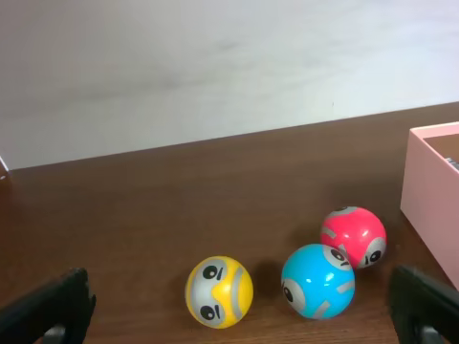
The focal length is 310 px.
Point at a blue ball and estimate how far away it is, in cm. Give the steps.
Location: (316, 281)
Edges: (317, 244), (317, 318)
Size in pixels = 318 − 244 = 74 px
Real size ≈ 5.7 cm
Depth = focal length × real size ÷ size in pixels = 310 × 5.7 ÷ 74 = 23.9 cm
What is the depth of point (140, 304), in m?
0.303
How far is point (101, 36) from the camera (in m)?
0.546
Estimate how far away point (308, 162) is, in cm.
48.7
